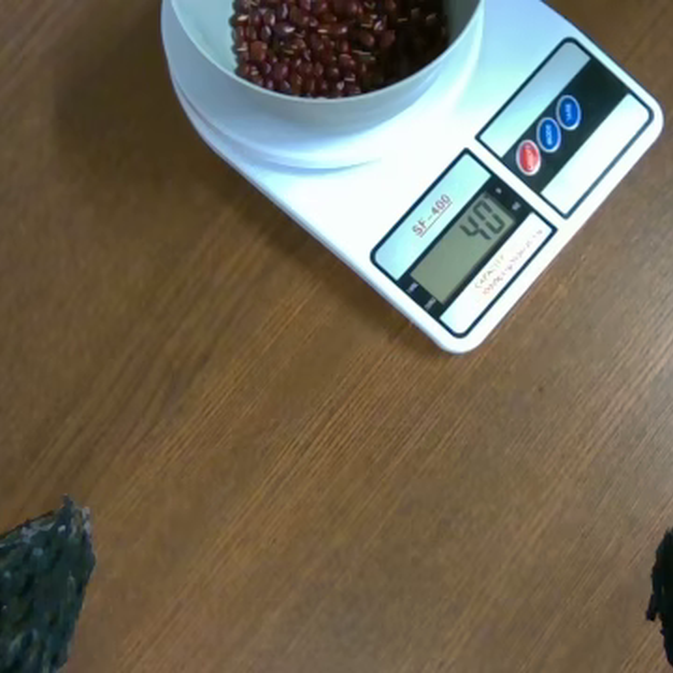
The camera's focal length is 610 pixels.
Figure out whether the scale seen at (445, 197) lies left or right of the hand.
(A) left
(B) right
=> B
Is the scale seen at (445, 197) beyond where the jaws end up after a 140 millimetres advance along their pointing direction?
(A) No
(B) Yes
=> B
